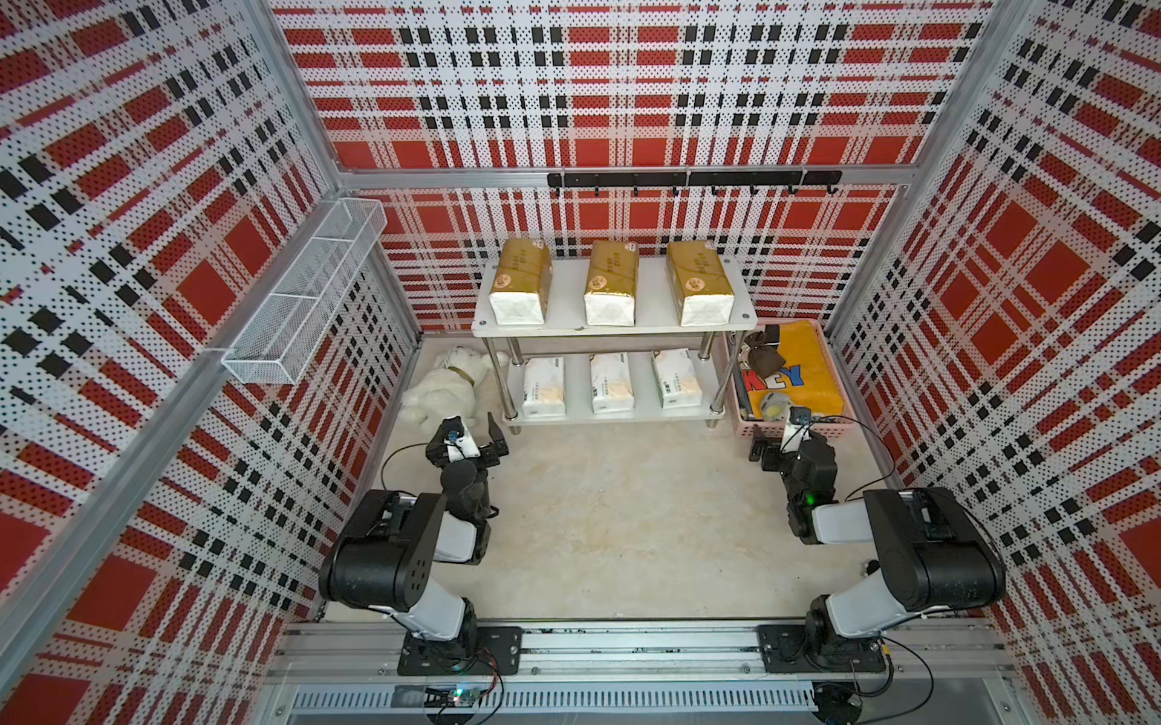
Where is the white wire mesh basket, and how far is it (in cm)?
(300, 306), 75.7 cm
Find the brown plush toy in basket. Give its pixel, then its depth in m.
(765, 360), 1.044 m
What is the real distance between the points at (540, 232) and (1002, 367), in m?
0.94
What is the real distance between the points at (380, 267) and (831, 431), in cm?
111.5
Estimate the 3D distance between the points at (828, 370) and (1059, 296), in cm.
44.0
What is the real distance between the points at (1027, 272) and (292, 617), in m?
1.38
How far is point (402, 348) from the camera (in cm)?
124.7
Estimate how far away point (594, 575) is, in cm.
84.0
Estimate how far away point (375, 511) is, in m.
0.51
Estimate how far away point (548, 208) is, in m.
0.99
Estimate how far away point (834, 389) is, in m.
1.01
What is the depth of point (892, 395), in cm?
104.3
